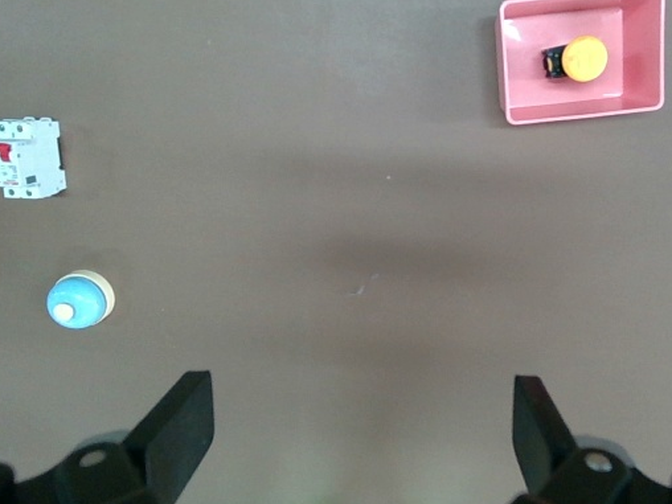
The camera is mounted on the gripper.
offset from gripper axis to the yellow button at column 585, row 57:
17.4 centimetres to the right, 15.2 centimetres up
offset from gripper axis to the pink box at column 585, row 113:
18.7 centimetres to the right, 10.6 centimetres up
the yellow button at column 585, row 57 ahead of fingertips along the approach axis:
30.0 centimetres
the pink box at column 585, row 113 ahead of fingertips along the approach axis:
32.9 centimetres
